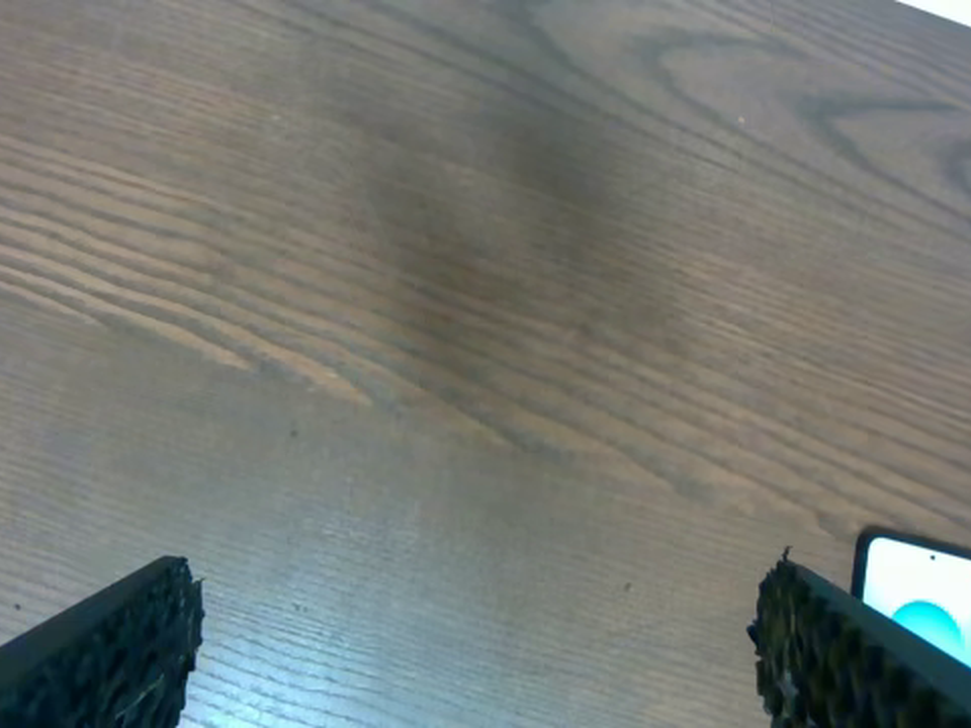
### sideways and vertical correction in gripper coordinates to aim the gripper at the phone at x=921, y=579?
0.229 metres to the right; 0.178 metres down

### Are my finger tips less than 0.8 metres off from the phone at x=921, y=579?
yes

